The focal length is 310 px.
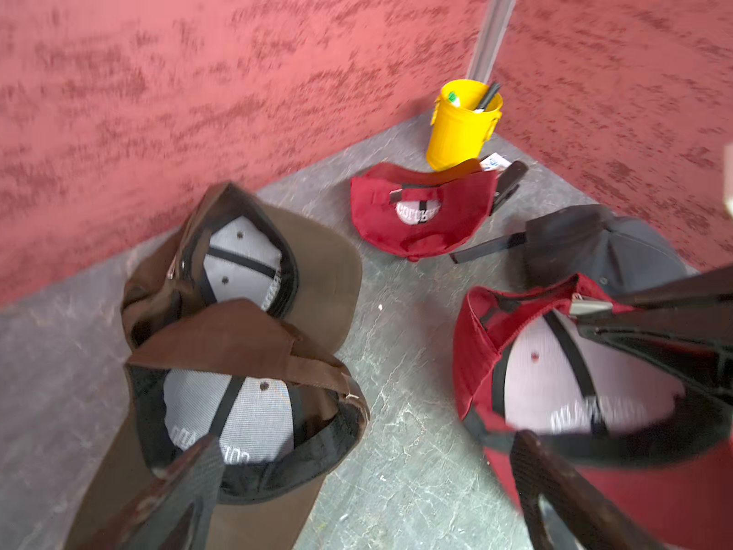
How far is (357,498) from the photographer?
0.30 metres

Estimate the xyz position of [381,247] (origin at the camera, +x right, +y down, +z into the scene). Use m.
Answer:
(0.020, -0.035, 0.414)

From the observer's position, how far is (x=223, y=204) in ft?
1.11

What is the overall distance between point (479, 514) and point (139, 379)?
0.32 metres

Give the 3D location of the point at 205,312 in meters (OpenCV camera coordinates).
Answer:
(-0.129, 0.028, 0.247)

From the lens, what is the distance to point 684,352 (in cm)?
17.9

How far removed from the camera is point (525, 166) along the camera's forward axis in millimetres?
528

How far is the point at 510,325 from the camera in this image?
8.53 inches

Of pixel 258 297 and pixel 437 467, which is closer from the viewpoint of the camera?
pixel 437 467

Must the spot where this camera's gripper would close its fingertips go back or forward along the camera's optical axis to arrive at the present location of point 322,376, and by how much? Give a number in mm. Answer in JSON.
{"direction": "forward", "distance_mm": 139}

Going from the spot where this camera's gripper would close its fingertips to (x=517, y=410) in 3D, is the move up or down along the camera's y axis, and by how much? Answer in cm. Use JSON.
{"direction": "down", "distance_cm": 5.5}

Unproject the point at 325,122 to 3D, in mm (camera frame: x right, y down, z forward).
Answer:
(-69, -237, 513)

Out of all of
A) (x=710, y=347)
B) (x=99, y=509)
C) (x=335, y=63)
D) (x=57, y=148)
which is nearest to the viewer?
(x=710, y=347)

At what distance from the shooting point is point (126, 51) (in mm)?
305

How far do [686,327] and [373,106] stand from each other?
20.89 inches

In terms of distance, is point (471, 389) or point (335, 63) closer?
point (471, 389)

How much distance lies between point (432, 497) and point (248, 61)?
0.51 m

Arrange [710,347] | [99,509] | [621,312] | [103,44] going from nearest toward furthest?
[710,347], [621,312], [99,509], [103,44]

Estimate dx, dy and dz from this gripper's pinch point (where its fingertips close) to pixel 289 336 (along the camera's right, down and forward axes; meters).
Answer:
(-0.061, -0.005, 0.149)

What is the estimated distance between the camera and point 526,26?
0.58m

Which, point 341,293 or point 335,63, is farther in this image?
point 335,63

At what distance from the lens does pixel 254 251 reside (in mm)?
418

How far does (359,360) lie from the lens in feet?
1.23

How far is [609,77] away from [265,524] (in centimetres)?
75.4

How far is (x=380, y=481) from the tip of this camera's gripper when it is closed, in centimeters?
26.1

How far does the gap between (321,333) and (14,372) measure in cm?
33.4

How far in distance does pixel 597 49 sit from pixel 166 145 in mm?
678
